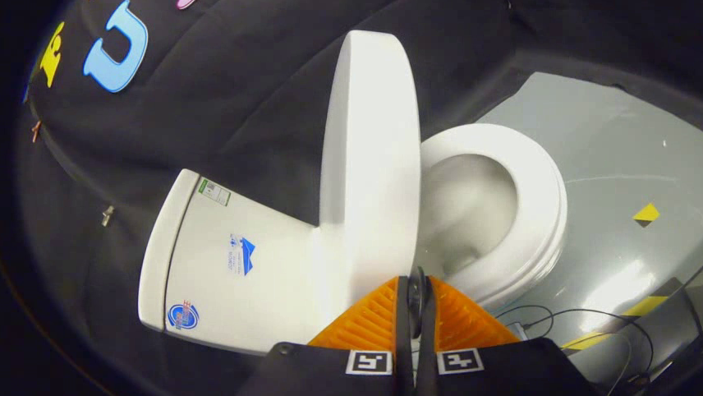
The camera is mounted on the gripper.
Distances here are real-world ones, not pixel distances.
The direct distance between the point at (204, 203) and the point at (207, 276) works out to fifteen centimetres.
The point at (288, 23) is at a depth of fifty-seven centimetres.
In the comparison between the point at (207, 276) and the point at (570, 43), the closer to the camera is the point at (207, 276).
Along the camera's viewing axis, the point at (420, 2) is fifty-seven centimetres out.
